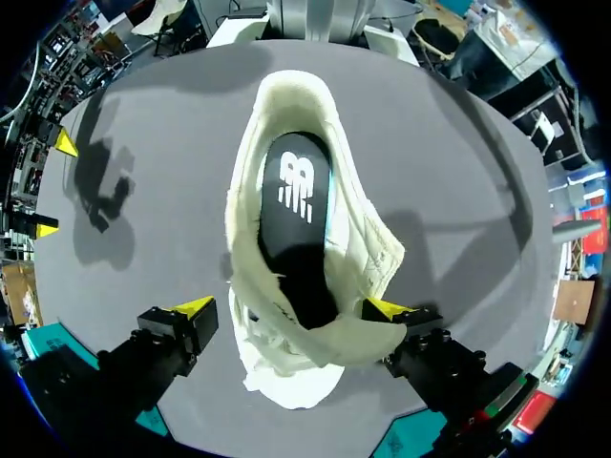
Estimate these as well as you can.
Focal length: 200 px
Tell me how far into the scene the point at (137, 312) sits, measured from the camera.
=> 19.3 centimeters
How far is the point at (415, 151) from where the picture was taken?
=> 21.9 centimeters
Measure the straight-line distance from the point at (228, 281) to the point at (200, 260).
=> 4.0 centimeters
